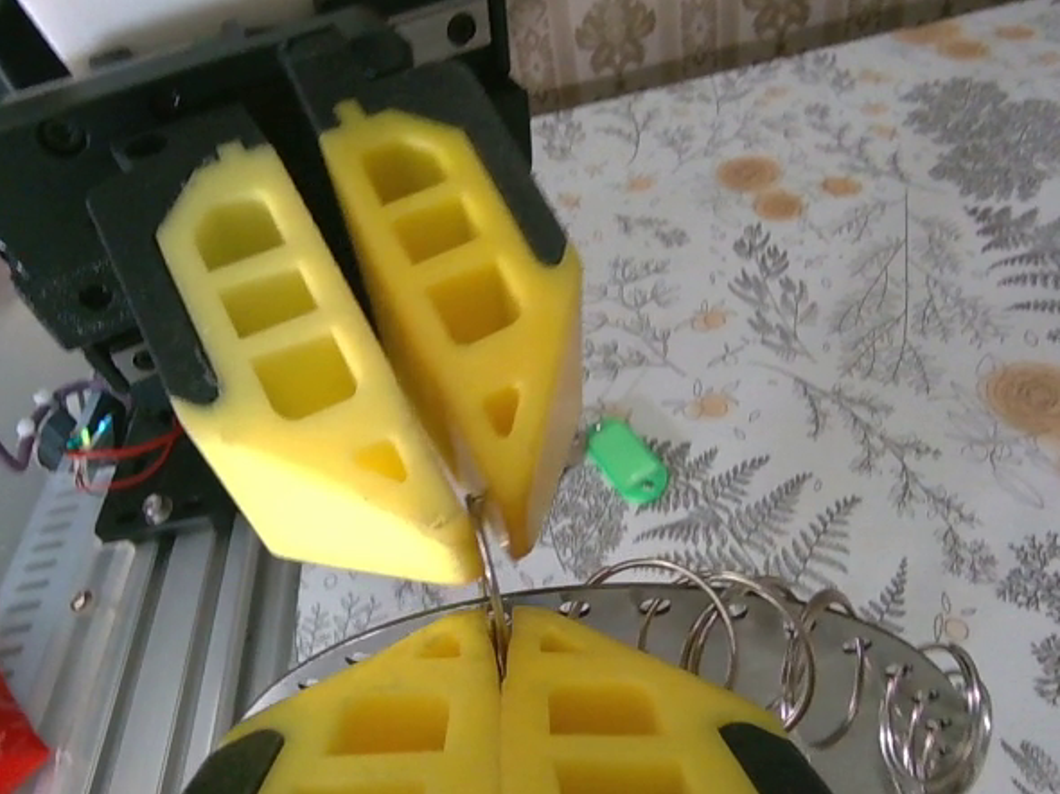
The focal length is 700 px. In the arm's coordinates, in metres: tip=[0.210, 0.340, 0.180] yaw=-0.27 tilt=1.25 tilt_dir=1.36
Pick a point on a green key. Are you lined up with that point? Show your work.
Green key: at (638, 475)
Where the gripper would land if lowered vertically: (499, 647)
Error right in the picture ≈ 0.035 m
Error up in the picture ≈ 0.144 m
Picture right, in the arm's axes = (cos(yaw), sin(yaw)) = (cos(-0.27), sin(-0.27)) = (0.964, -0.267)
Picture up, in the arm's axes = (-sin(yaw), cos(yaw)) = (0.267, 0.964)
Move = error right * picture right + error up * picture up = 0.035 * (0.964, -0.267) + 0.144 * (0.267, 0.964) = (0.072, 0.129) m
New position = tip + move = (0.210, 0.340) + (0.072, 0.129) = (0.282, 0.469) m
Distance to move = sqrt(0.072^2 + 0.129^2) = 0.148 m
Lined up (within 0.02 m)? 0.148 >= 0.02, so no
